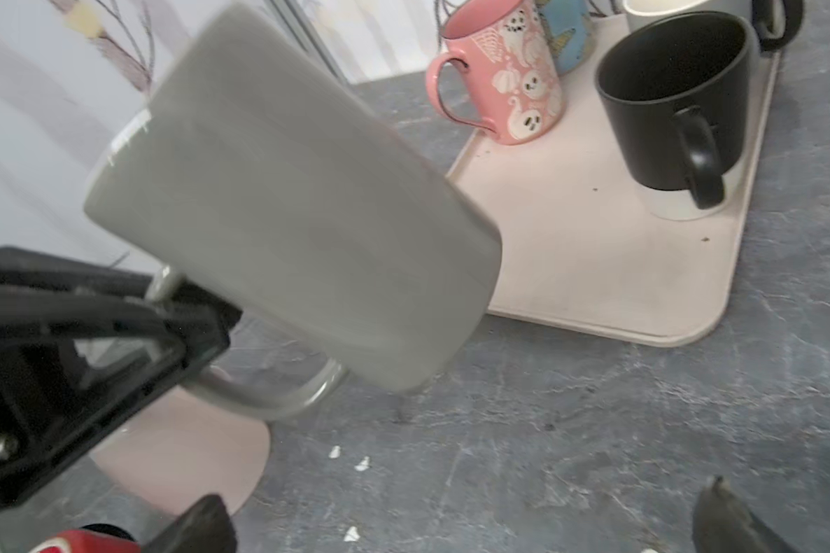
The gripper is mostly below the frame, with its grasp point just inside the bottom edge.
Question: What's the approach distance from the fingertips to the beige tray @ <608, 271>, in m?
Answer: 0.231

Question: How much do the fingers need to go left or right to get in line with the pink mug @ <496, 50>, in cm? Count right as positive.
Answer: 3.6

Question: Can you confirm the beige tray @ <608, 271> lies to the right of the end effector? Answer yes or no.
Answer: Yes.

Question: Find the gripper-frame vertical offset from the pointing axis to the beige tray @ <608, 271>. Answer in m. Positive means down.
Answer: 0.076

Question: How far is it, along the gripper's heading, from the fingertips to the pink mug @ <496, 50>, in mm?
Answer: 379

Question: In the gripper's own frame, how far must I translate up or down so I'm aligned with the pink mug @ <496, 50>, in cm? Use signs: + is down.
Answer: -4.8

